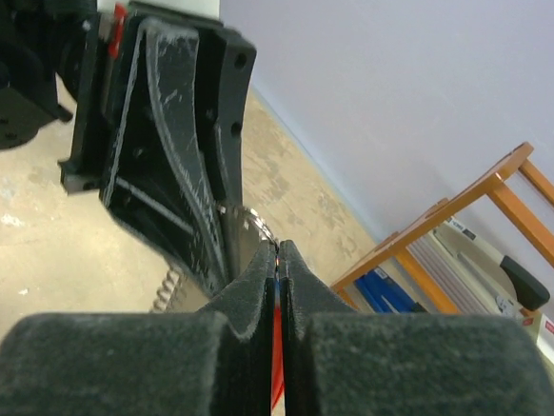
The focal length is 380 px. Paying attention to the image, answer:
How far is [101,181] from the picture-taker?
190 mm

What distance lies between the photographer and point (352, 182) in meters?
0.682

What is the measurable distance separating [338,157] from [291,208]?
14.9cm

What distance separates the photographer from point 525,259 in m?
0.522

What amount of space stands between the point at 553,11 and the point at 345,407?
55.0 centimetres

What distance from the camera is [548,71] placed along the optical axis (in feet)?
1.435

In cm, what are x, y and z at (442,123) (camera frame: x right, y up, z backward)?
(24.2, 12.4, -54.2)

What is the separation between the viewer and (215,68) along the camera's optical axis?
0.554 ft

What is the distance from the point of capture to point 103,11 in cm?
14.9

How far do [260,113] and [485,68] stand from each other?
0.379m

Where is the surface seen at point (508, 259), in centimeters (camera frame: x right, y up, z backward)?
(27.4, -6.1, -43.5)

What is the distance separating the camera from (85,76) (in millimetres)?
163

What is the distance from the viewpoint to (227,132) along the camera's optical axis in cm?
18.1

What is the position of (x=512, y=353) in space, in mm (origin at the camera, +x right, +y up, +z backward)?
(20, -13, -32)

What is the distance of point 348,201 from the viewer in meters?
0.681

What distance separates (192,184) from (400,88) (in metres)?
0.491

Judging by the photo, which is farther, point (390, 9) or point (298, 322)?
point (390, 9)

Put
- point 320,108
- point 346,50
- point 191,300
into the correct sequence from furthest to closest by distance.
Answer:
point 320,108, point 346,50, point 191,300

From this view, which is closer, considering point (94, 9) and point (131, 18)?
point (131, 18)

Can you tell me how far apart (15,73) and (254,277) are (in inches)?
7.49

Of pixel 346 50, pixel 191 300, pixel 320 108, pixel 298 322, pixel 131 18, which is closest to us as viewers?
pixel 298 322

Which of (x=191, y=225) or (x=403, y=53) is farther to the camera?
(x=403, y=53)

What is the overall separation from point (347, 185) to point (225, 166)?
1.745 feet
